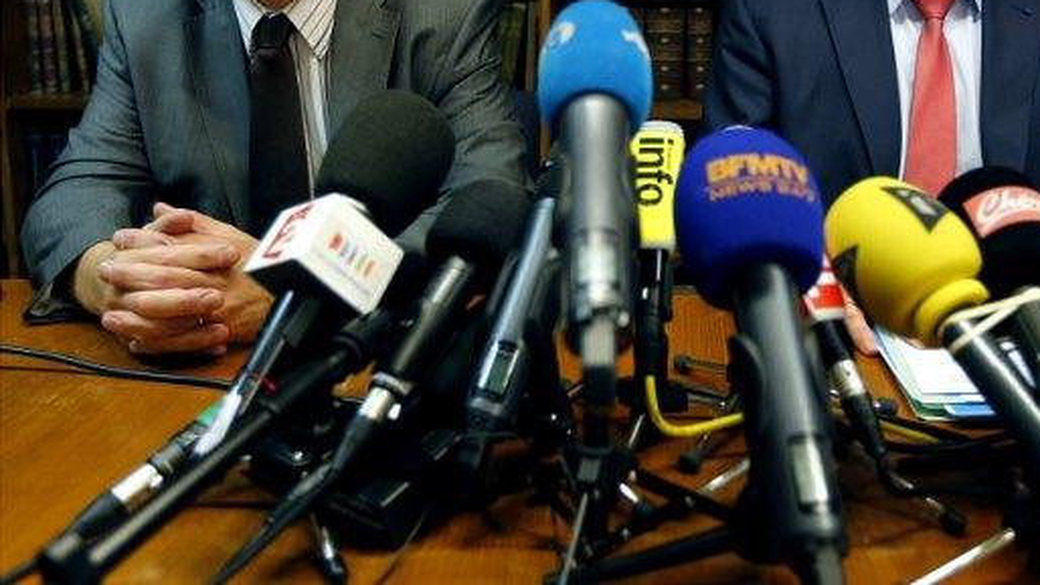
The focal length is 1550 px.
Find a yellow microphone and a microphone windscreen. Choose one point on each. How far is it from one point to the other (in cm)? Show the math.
Yellow microphone: pixel (903, 256), depth ~ 79.7 cm
Microphone windscreen: pixel (747, 211), depth ~ 76.8 cm
Difference across the image ~ 8.6 cm
Depth difference = 79.7 - 76.8 = 2.9 cm
Straight-line distance = sqrt(difference across the image**2 + depth difference**2) = sqrt(8.6**2 + 2.9**2) = 9.1 cm
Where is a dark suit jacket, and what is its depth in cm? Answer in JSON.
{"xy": [205, 98], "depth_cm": 141.4}
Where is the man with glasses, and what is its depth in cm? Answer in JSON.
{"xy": [939, 29], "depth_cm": 150.9}
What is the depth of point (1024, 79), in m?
1.491
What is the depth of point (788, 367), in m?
0.724
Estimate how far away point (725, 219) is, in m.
0.773
